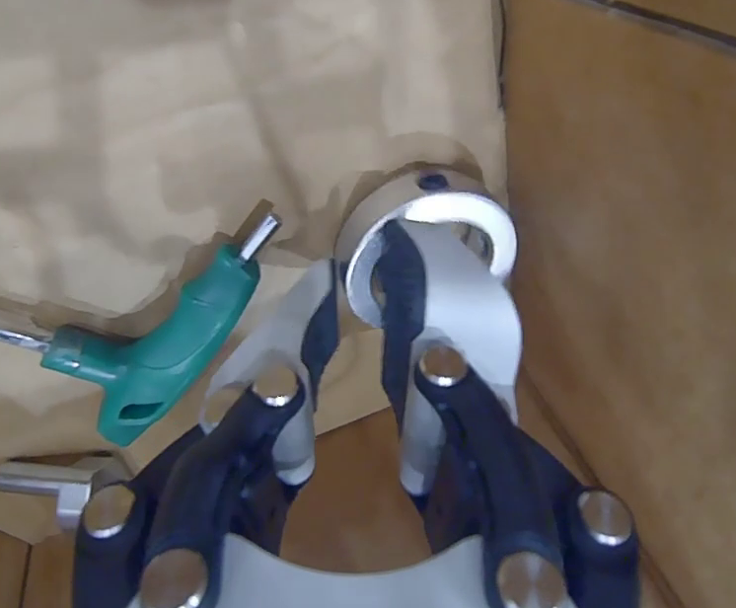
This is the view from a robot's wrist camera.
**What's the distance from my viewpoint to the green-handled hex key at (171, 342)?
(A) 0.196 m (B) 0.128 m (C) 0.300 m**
B

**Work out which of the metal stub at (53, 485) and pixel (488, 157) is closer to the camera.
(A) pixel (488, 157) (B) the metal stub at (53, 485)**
A

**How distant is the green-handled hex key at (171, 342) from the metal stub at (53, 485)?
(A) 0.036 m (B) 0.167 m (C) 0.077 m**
C

